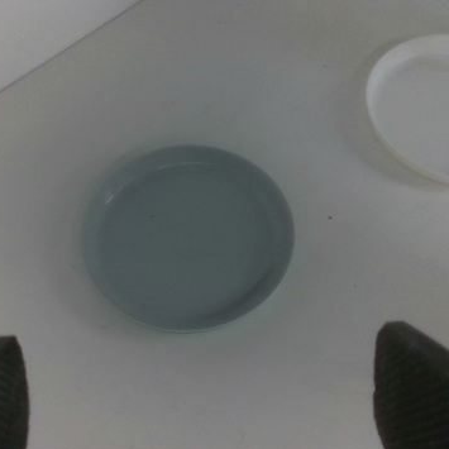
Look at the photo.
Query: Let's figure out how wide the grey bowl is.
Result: About 19.2 cm
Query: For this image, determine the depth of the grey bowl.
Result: About 53.4 cm
